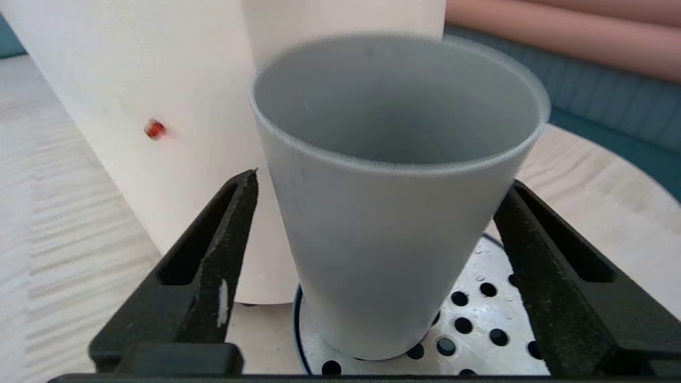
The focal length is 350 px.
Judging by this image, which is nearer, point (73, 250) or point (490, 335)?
point (490, 335)

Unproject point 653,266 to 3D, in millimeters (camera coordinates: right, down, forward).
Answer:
(217, 48, 238)

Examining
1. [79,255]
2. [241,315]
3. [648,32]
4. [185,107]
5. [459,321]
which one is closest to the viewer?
[185,107]

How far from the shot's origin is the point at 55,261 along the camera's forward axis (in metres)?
0.296

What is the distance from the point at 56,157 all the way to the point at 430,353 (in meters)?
0.503

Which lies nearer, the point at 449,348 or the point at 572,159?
the point at 449,348

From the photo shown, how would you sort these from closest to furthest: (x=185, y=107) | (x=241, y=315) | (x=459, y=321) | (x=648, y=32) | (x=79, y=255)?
1. (x=185, y=107)
2. (x=459, y=321)
3. (x=241, y=315)
4. (x=79, y=255)
5. (x=648, y=32)

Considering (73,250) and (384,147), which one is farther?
(73,250)

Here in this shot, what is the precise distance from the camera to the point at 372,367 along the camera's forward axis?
0.511 ft

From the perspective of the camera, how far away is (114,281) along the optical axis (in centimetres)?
27.2

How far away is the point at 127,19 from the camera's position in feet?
0.374

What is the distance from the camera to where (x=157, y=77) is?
0.417ft

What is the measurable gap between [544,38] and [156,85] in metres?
1.026

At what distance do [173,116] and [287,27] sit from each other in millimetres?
58

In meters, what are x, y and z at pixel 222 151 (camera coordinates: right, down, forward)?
(-0.050, -0.019, 0.149)

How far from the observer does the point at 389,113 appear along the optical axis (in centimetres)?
13.0

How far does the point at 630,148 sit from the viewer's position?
81.6 centimetres

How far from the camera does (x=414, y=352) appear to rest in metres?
0.166

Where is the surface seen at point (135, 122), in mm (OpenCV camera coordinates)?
(-83, -30, 140)

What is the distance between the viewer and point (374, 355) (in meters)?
0.148

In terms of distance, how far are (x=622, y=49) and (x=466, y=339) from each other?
38.10 inches

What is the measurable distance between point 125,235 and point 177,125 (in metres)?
0.222

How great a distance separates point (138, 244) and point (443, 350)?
0.265 metres
